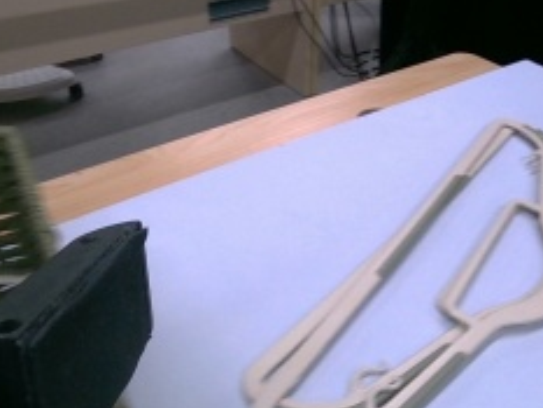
What's the distance to the surface at (448,187) from the camera position in cm? No need to be exact.
~43 centimetres.
Depth-wise, how much farther is the surface at (308,215) than the surface at (154,353) in cm? No need to be exact.
~10 centimetres.
I'd like the distance from the camera to the surface at (499,210). Use cm. No need to be exact.
~42 centimetres.
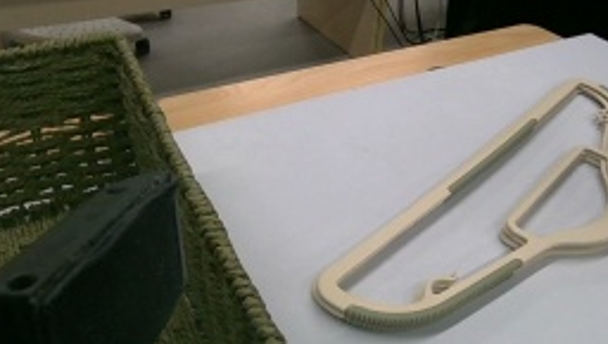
What's the distance to the surface at (150,148) from the camera position in cm? No need to be exact.
~28 centimetres.
Depth-wise, how much farther is the surface at (307,43) than the surface at (587,43) in cm? No need to be exact.
~141 centimetres.
I'd like the distance from the camera to the surface at (157,309). Use cm. No need to be exact.
~9 centimetres.
